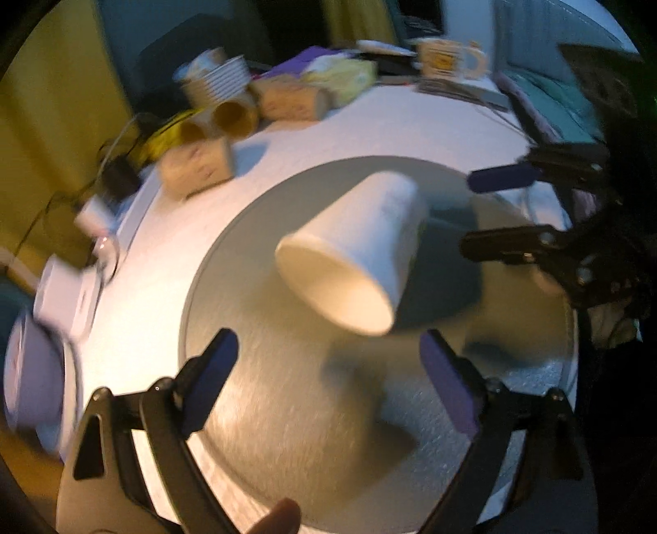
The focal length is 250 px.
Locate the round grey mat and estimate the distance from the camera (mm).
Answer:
(288, 411), 135 mm

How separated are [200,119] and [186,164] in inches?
4.87

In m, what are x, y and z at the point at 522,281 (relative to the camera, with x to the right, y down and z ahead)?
(0.144, 0.011, 0.145)

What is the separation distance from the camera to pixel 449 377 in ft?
0.268

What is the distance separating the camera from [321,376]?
0.472 ft

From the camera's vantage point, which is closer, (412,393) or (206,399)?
(206,399)

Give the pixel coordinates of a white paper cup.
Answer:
(361,251)

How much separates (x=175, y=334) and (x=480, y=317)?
0.234 meters

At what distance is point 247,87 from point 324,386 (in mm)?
444

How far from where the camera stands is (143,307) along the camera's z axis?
204 millimetres

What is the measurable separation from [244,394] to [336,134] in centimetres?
30.1

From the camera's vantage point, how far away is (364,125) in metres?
0.293

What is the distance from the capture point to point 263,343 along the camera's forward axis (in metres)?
0.162

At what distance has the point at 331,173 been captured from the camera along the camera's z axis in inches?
9.57

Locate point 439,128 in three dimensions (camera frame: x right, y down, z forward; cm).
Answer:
(14.3, -17.7, 26.4)

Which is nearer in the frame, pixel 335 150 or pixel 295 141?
pixel 335 150

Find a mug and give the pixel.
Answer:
(448, 60)

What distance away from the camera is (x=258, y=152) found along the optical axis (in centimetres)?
30.6

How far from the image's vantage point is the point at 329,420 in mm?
128

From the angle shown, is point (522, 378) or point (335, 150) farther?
point (335, 150)
